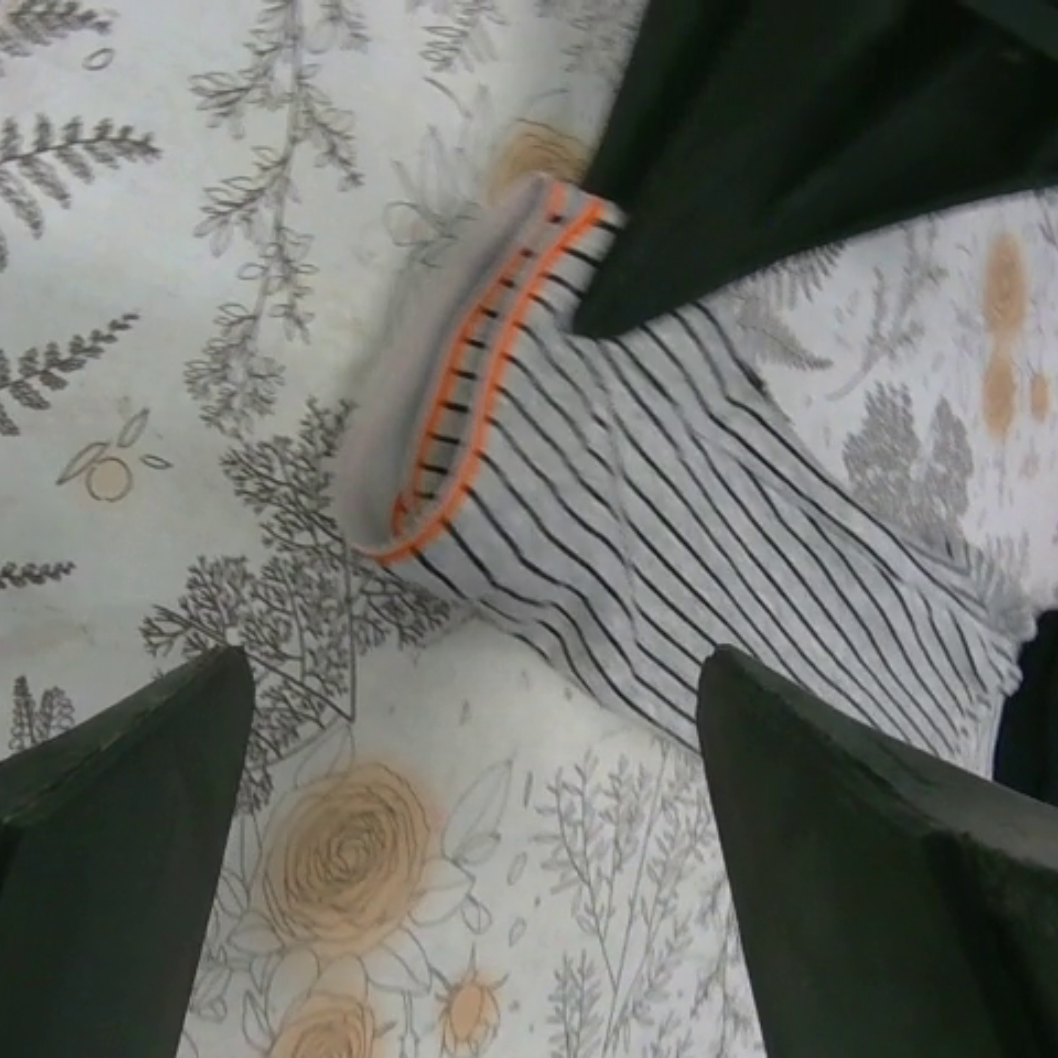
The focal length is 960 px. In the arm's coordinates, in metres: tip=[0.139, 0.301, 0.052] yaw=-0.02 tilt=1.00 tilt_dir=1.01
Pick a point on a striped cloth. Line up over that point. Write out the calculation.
Striped cloth: pixel (675, 508)
Spot straight below the gripper: (319, 622)
Gap right in the image ≈ 0.080 m
Gap up in the image ≈ 0.022 m
Image right, in the arm's axes = (cos(yaw), sin(yaw)) = (cos(-0.02), sin(-0.02)) = (1.000, -0.020)
Image up, in the arm's axes = (-sin(yaw), cos(yaw)) = (0.020, 1.000)
Move = gap right × image right + gap up × image up = 0.080 × (1.000, -0.020) + 0.022 × (0.020, 1.000) = (0.080, 0.020) m
Goal = tip + move = (0.139, 0.301) + (0.080, 0.020) = (0.219, 0.321) m
Distance to move = √(0.080² + 0.020²) = 0.082 m
Already lined up (within 0.02 m)? 0.082 ≥ 0.02, so no
